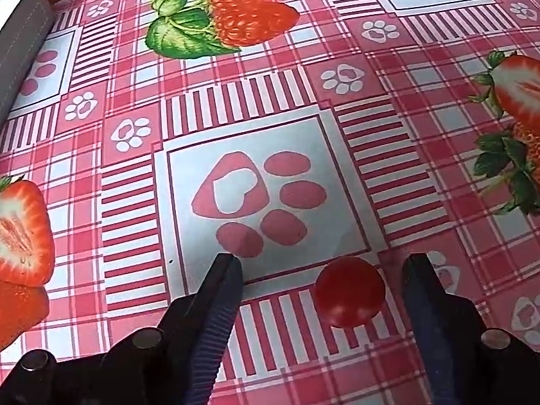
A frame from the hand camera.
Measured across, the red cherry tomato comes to 22mm.
